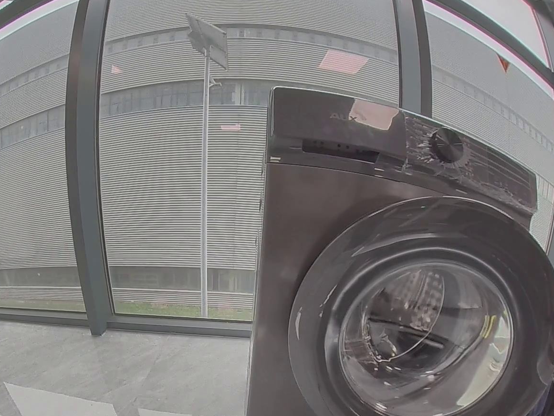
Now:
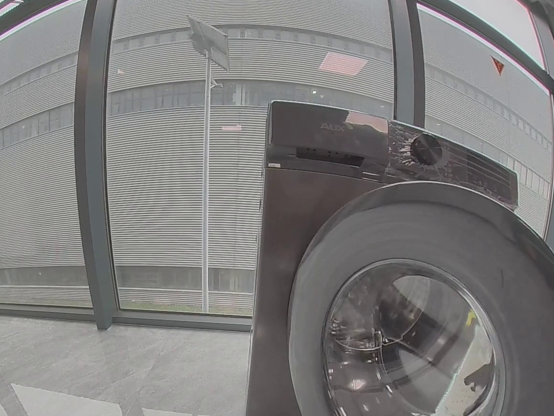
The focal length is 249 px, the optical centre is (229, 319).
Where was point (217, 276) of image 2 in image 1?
[216, 277]
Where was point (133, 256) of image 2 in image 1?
[132, 257]
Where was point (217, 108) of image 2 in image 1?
[216, 107]
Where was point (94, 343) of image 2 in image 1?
[88, 350]
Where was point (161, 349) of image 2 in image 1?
[157, 356]
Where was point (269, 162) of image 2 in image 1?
[271, 157]
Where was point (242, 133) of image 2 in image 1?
[241, 132]
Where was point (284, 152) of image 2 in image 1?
[289, 144]
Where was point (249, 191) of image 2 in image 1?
[249, 191]
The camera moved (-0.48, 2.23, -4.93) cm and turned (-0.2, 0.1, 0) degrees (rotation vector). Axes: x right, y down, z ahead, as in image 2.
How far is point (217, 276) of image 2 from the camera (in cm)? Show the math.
Same point in image 1: (216, 277)
Lens distortion: small
Without the rotation = (216, 277) rotated by (0.2, -0.1, 0) degrees = (216, 276)
Shift in x = 216 - 217 = -1 px, too small to triangulate
Estimated depth: about 125.7 cm
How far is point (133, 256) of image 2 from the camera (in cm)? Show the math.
Same point in image 1: (132, 257)
Lens distortion: too large to triangulate
Estimated depth: about 124.3 cm
